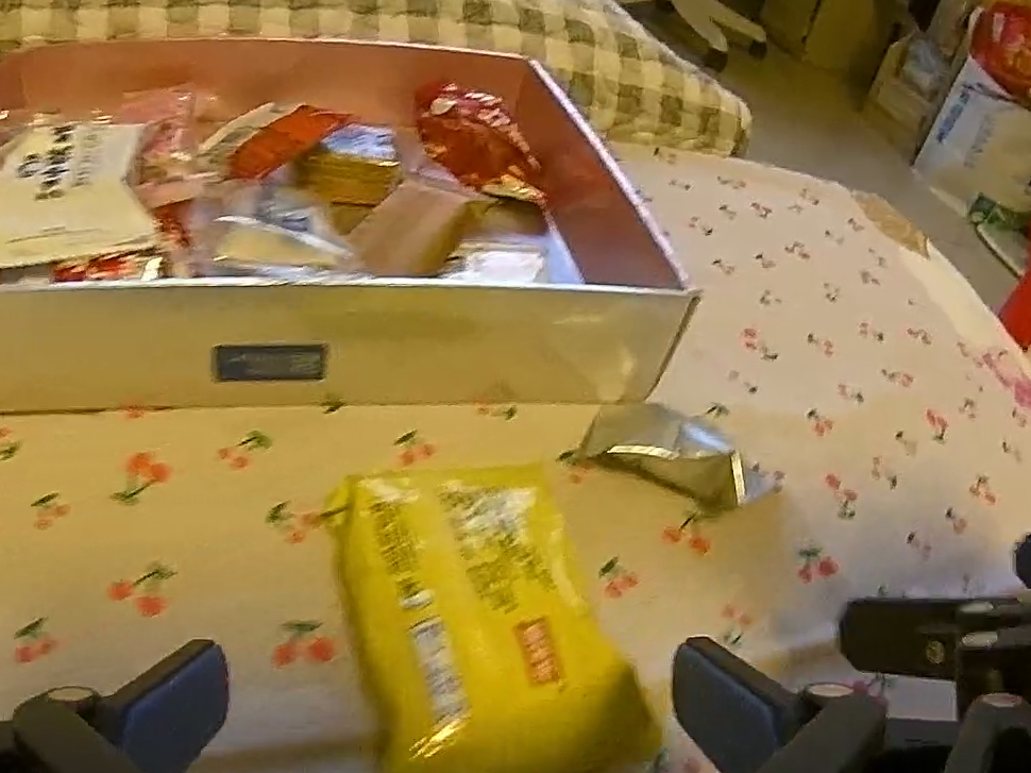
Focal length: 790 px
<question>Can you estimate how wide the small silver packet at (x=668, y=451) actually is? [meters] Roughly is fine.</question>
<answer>about 0.02 m</answer>
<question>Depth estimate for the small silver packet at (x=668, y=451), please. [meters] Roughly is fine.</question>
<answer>about 0.20 m</answer>
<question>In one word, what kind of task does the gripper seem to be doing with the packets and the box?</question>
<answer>Packing</answer>
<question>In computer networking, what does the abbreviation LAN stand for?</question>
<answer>Local area network</answer>
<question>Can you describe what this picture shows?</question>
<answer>A gripper is over a table with a patterned cloth, where a yellow packet and a silver packet lie in front of an open box full of assorted wrapped items.</answer>
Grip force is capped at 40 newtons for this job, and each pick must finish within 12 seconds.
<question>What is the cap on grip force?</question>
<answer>40 newtons</answer>
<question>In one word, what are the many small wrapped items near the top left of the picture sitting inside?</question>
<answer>Box</answer>
